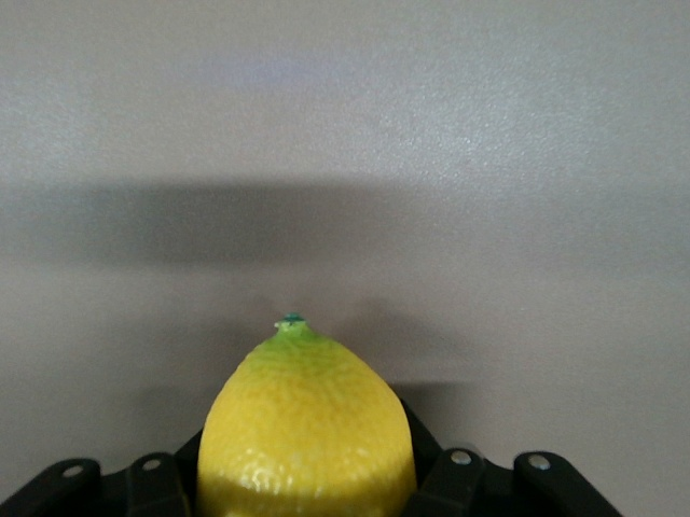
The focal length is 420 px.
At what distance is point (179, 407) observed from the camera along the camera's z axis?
0.158 m

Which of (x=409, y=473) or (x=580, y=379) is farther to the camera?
(x=580, y=379)

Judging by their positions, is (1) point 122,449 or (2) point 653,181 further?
(1) point 122,449

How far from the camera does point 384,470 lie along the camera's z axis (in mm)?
98

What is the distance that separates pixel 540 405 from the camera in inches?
6.10

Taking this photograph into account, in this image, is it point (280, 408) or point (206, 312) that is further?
point (206, 312)

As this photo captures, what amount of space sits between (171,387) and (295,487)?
0.086m

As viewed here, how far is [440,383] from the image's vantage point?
154mm

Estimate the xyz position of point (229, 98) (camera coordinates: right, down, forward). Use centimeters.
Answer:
(-3.9, -5.3, 13.7)

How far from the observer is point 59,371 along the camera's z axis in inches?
6.15

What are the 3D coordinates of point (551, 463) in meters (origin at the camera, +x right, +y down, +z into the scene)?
(0.049, 0.049, 0.100)

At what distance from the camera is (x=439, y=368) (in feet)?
0.502

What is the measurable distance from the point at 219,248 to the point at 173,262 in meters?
0.018

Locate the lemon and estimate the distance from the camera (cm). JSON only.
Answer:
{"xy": [307, 432], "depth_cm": 9.6}

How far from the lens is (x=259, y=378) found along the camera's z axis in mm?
109

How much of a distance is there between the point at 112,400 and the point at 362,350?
0.320ft

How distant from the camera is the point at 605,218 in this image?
5.58 inches

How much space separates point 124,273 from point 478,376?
13.4 cm
